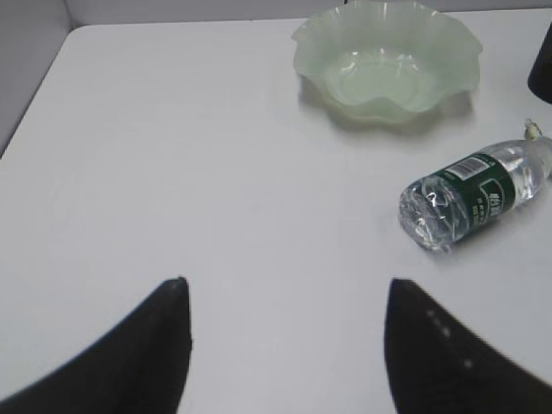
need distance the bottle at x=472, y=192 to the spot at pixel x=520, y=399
348 mm
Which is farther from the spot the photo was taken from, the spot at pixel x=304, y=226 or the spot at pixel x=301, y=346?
the spot at pixel x=304, y=226
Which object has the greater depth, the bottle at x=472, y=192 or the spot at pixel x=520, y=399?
the bottle at x=472, y=192
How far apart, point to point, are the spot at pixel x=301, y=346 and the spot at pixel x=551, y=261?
226 mm
